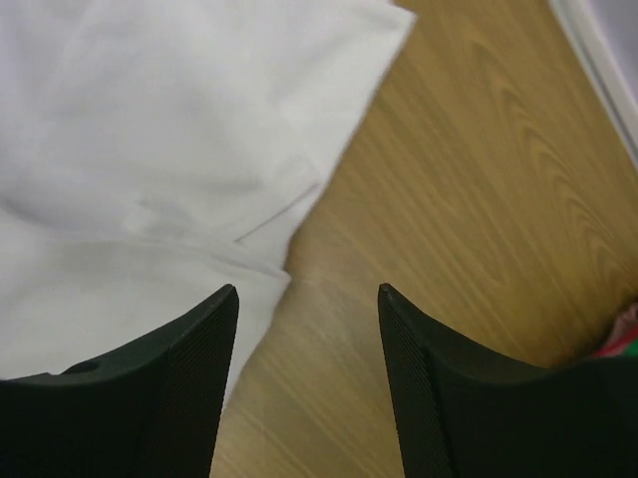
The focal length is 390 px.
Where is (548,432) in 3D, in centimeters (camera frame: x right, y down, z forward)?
(2.6, 2.2, 4.3)

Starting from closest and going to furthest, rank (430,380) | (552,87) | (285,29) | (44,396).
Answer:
(44,396), (430,380), (285,29), (552,87)

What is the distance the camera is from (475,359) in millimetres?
77

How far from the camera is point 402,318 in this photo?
107 mm

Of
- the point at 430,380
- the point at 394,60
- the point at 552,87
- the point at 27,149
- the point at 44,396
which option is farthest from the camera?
the point at 552,87

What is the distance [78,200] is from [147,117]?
0.055m

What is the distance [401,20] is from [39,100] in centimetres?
19.7

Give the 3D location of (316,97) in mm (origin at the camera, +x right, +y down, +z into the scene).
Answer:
(-3, -81, 221)

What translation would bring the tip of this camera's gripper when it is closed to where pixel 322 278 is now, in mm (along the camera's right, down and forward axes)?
(6, 3, 87)

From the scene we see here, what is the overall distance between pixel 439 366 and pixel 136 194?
18.4 cm

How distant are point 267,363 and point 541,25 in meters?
0.281

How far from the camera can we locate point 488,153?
10.06 inches

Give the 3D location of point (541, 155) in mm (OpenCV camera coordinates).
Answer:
(151, -58, 266)

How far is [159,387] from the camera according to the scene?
7.8cm

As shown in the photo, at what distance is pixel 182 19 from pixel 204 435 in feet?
0.644

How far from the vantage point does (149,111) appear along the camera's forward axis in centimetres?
20.3

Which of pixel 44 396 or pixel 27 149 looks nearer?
pixel 44 396

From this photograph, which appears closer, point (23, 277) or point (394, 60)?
point (23, 277)

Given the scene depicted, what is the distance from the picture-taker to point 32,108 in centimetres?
18.8

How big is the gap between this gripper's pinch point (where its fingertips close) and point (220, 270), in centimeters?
8.7

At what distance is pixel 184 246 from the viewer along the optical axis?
8.40 inches

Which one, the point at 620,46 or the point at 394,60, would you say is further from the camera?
the point at 620,46

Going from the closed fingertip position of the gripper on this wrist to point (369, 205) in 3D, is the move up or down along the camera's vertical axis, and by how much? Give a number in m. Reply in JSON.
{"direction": "up", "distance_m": 0.041}

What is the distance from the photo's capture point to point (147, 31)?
197 millimetres

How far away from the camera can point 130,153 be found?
0.202 metres

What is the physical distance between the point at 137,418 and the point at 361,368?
0.195 metres

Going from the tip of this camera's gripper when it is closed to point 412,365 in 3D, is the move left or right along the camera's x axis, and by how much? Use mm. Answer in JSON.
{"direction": "right", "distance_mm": 28}
